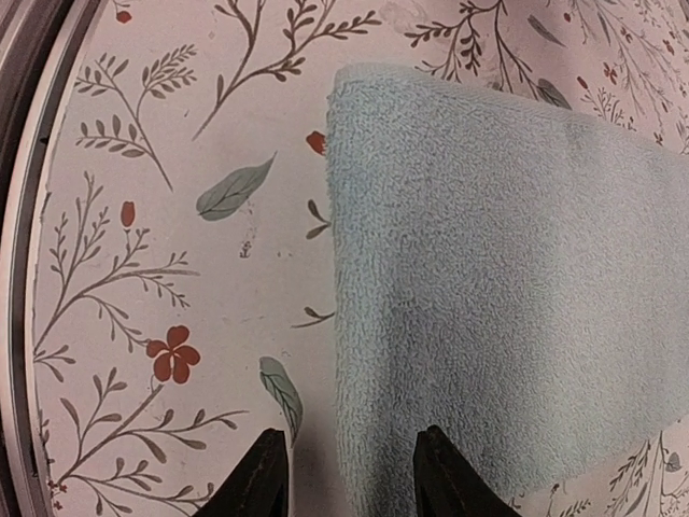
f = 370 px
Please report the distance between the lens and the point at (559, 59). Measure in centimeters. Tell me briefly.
The point at (559, 59) sits 15.1 cm from the camera.

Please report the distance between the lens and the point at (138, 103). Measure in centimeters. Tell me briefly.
The point at (138, 103) sits 11.0 cm from the camera.

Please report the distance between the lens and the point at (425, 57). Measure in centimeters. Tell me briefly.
The point at (425, 57) sits 13.4 cm from the camera.

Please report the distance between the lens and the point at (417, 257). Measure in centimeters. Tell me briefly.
The point at (417, 257) sits 12.2 cm from the camera.

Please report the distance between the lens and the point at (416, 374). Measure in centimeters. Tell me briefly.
The point at (416, 374) sits 11.9 cm from the camera.

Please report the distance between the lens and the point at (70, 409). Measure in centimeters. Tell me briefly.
The point at (70, 409) sits 9.6 cm from the camera.

